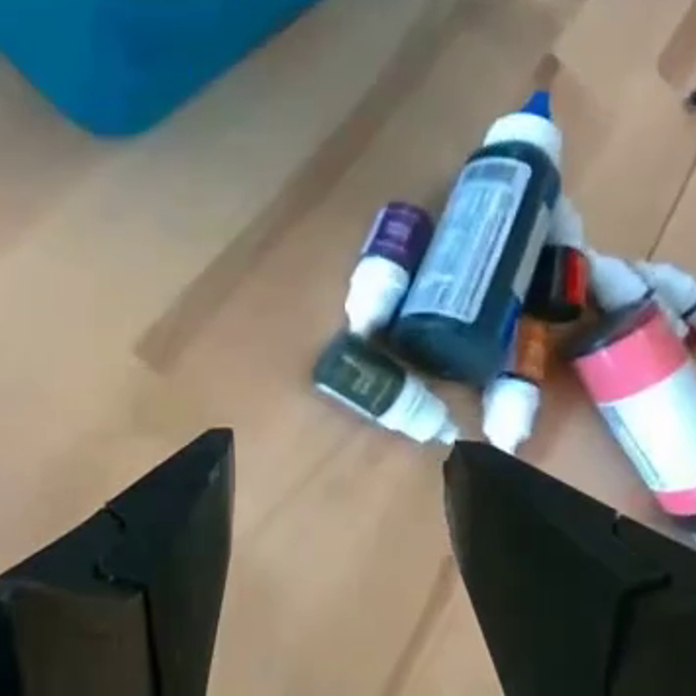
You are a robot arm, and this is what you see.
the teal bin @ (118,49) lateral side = left
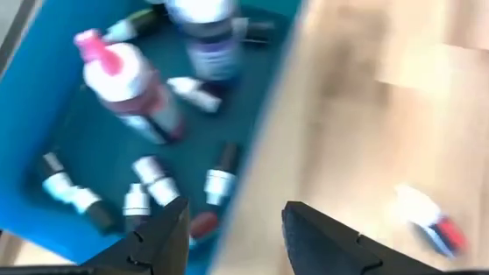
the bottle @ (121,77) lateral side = left
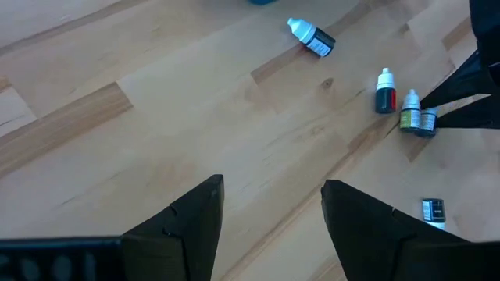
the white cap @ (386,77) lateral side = right
